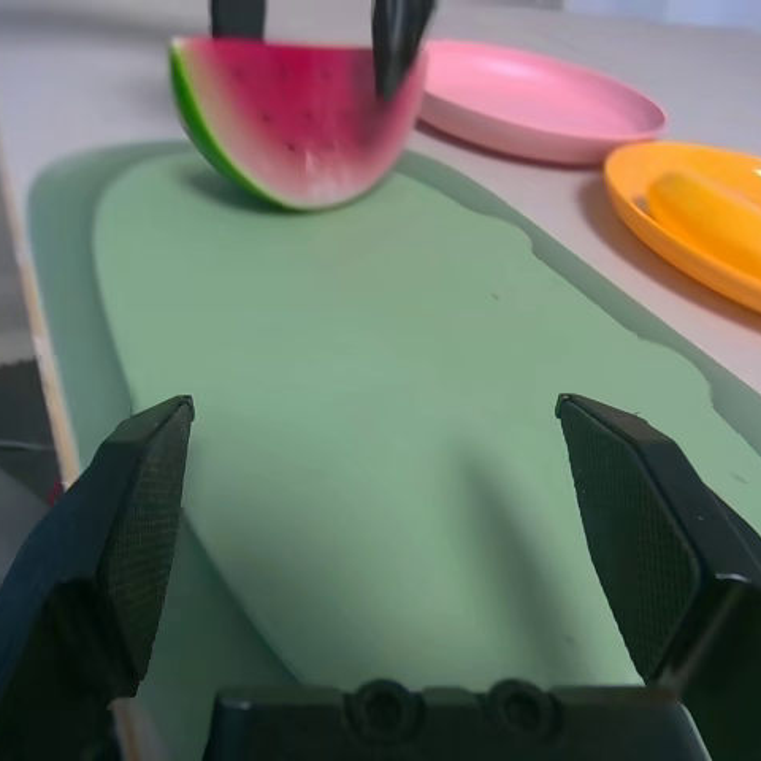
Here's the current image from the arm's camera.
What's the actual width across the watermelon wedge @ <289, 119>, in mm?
63 mm

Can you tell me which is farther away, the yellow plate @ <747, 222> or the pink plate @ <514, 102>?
the pink plate

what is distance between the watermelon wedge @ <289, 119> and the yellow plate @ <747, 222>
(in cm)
19.3 cm

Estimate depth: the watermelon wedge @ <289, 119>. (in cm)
24.9 cm

